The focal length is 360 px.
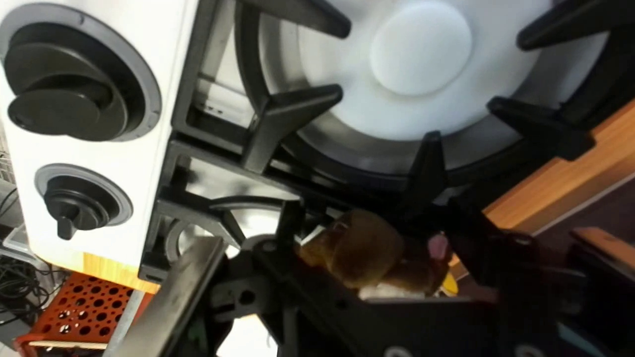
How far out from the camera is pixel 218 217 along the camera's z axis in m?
0.17

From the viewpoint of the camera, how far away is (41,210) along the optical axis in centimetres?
20.8

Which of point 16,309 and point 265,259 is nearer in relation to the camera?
point 265,259

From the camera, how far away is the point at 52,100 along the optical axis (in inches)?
4.97

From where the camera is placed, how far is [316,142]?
146mm

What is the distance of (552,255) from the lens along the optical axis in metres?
0.12

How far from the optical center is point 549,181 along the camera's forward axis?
0.563ft

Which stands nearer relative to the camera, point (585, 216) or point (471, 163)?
point (471, 163)

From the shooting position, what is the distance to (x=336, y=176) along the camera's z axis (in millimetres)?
148

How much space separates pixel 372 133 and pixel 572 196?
0.11 m

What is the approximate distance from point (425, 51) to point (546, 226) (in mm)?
135

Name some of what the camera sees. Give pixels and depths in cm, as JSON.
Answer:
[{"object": "brown toy", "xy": [366, 250], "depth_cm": 14.4}]

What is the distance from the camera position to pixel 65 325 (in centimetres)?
86.3

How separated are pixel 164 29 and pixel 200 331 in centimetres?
9.8

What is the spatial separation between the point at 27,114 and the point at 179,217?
6.9cm

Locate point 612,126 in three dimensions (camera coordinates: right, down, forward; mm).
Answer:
(120, -21, 147)

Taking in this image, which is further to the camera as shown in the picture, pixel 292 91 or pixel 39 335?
pixel 39 335

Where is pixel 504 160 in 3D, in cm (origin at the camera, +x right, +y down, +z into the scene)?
(6.8, -0.7, 13.2)
